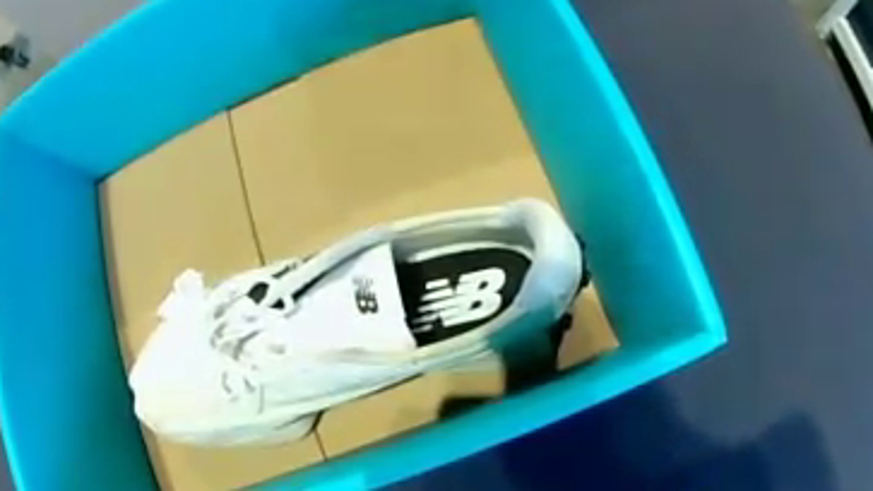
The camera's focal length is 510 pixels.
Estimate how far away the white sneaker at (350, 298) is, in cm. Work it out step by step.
Physical size ≈ 7.3 cm
Endpoints: (337, 244), (373, 391)
Size in pixels = √((373 - 337)² + (391 - 244)²) = 151 px
Depth = focal length × physical size / size in pixels = 510 × 7.3 / 151 = 24.7 cm
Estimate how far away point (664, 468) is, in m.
0.328
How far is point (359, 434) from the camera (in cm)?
31.9
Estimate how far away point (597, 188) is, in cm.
26.2
